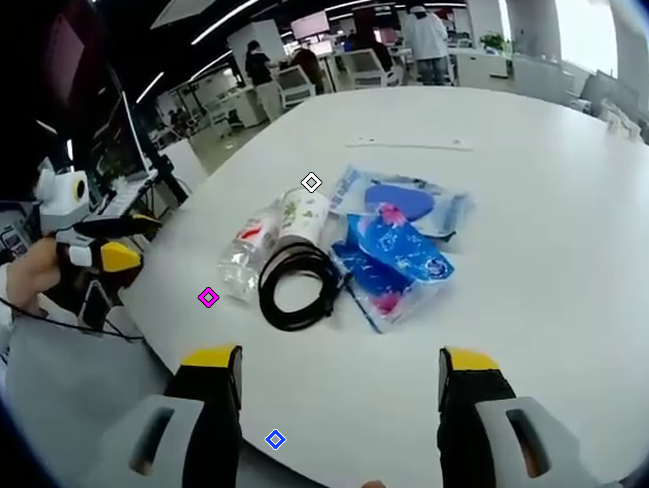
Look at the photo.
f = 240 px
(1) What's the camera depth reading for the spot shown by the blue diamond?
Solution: 18.0cm
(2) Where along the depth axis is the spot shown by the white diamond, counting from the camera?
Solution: 46.3cm
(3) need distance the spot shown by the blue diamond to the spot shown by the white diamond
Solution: 42.9cm
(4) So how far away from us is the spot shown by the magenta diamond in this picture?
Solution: 34.1cm
